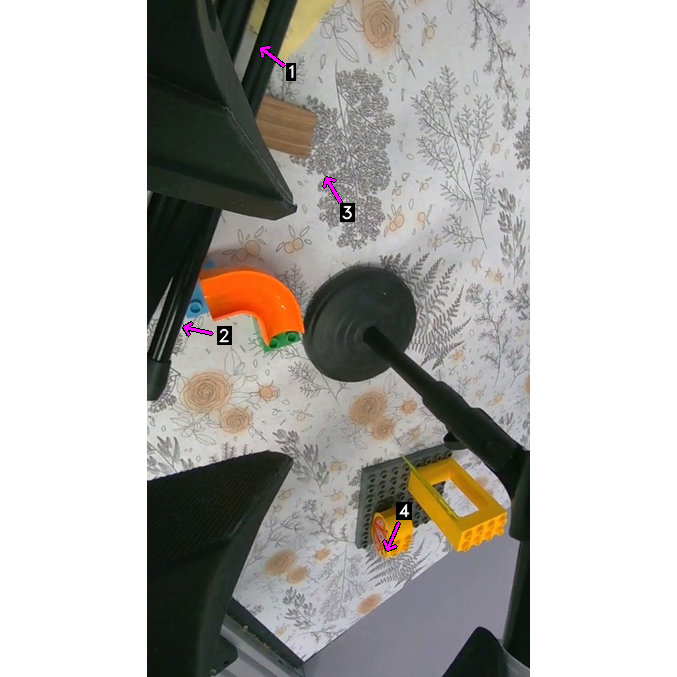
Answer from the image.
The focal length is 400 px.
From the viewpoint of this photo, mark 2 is 12 in away.
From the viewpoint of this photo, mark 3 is 12 in away.
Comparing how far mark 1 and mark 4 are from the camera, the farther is mark 4.
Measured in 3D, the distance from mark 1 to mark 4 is 19 in.
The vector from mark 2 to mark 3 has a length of 6 in.
